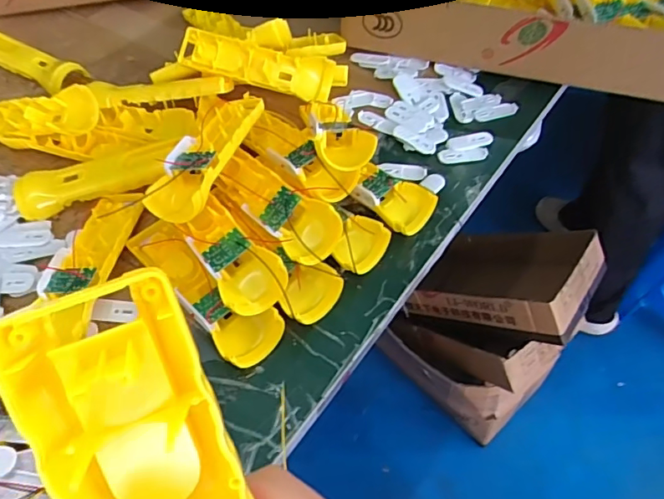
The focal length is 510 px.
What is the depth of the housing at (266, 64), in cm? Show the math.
Edges: (179, 49), (333, 84)
Real size ≈ 17.1 cm
Size in pixels = sqrt((333 - 179)^2 + (84 - 49)^2) = 158 px
Depth = focal length * real size / size in pixels = 510 * 17.1 / 158 = 55.2 cm
